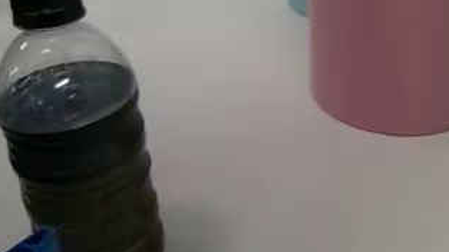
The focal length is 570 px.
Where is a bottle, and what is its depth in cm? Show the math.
Pixel: (79, 161)
Opposite edges: (9, 153), (140, 110)
Size in the image = sqrt((140 - 9)^2 + (153 - 110)^2) = 138 px
True size ≈ 6.4 cm
Depth = focal length * true size / size in the image = 570 * 6.4 / 138 = 26.4 cm
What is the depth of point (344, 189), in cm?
38.5
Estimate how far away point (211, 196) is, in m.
0.384
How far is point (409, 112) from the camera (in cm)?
42.5
